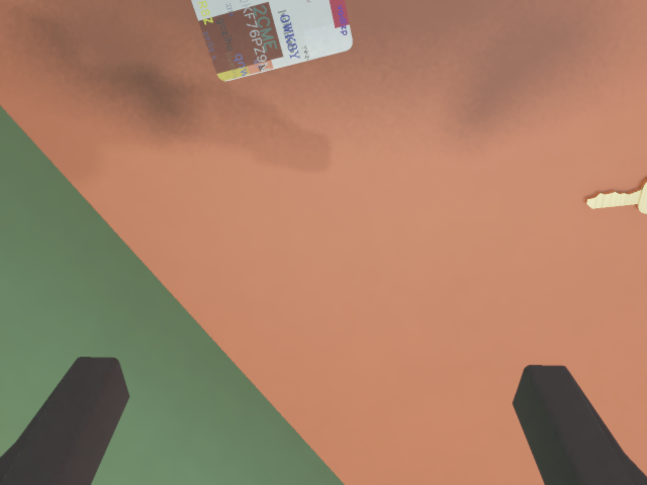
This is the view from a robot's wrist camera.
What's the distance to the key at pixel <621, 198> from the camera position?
8.3 in
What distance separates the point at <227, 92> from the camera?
7.5 in
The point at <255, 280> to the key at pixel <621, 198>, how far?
6.9 in
